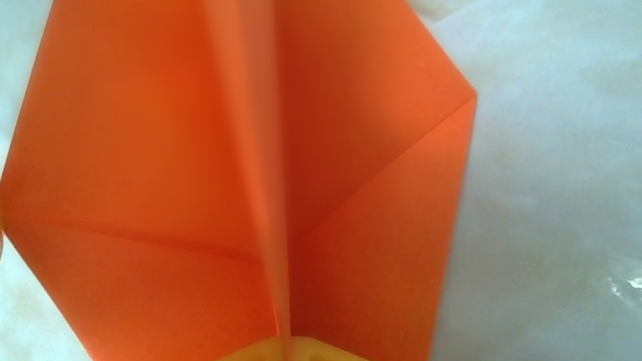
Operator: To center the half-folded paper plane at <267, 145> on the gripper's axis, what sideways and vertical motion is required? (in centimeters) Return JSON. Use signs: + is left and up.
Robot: {"left_cm": 0.5, "up_cm": 4.1}
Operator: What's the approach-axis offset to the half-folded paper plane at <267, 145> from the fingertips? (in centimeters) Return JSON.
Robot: {"result_cm": 2.0}
